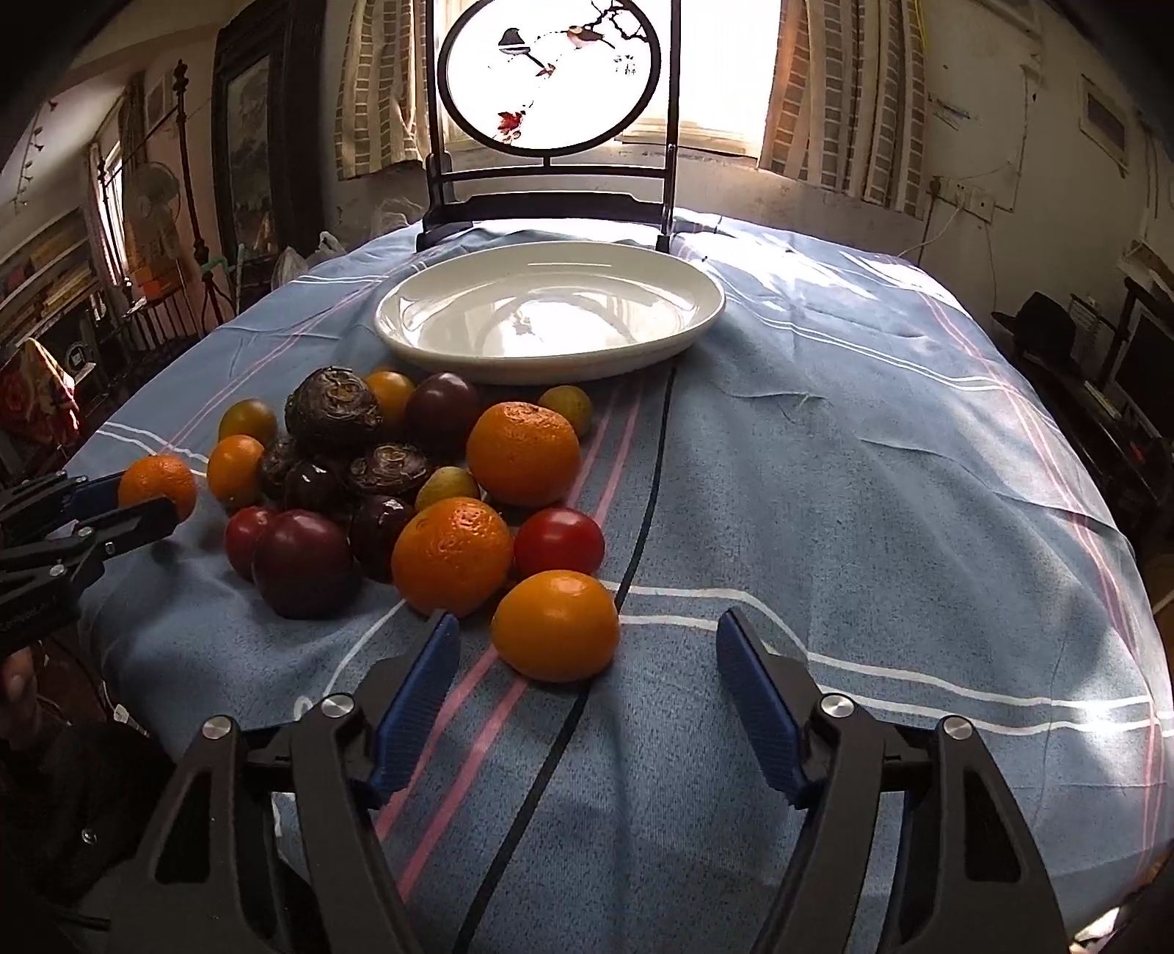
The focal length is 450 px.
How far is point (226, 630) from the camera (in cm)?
11.6
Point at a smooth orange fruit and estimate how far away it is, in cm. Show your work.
Pixel: (556, 624)
Edge pixels: (555, 569), (555, 683)
Span in pixels = 683 - 569 = 114 px
Actual span ≈ 3.3 cm
Distance = focal length · actual span / span in pixels = 450 · 3.3 / 114 = 13.0 cm
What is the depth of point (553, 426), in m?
0.173
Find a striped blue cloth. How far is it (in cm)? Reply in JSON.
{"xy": [881, 478], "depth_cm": 19.7}
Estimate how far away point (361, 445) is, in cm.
18.1
